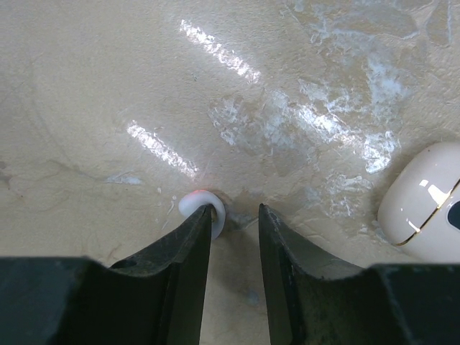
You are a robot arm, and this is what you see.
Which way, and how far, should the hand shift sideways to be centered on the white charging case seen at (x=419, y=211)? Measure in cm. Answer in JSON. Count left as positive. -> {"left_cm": -7.9}
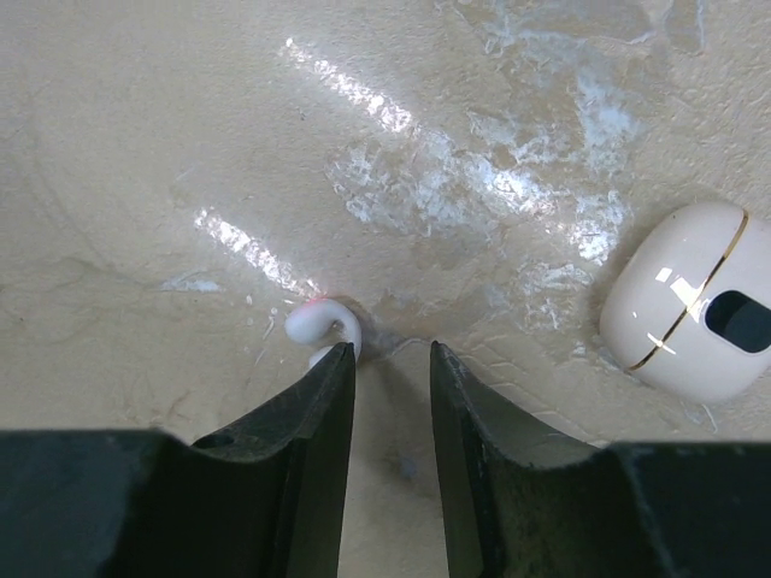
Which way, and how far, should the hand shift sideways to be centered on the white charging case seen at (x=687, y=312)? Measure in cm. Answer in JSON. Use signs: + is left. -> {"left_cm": -7.9}
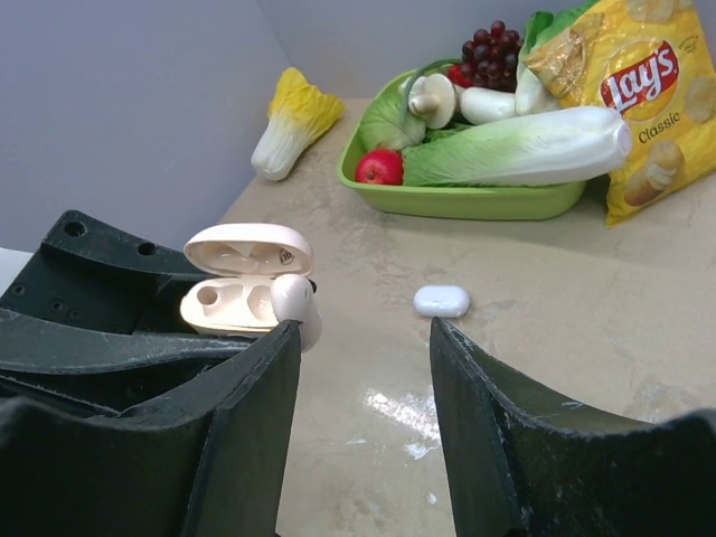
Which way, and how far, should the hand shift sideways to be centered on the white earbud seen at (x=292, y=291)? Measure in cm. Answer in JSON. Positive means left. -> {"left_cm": 2.4}
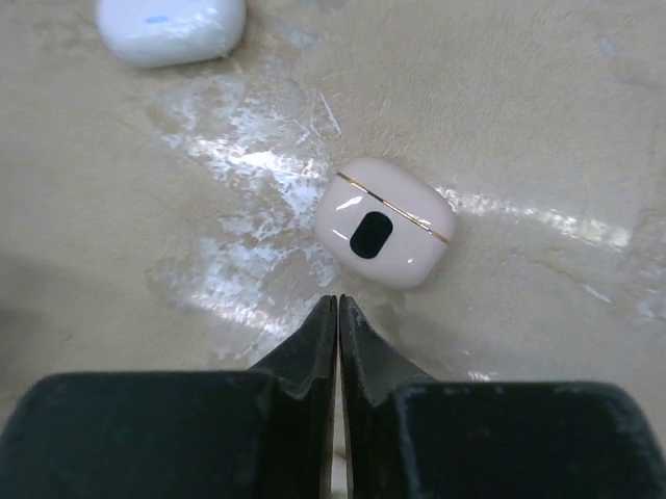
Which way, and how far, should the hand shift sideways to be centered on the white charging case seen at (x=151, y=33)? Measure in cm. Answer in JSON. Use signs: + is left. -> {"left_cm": 7.9}
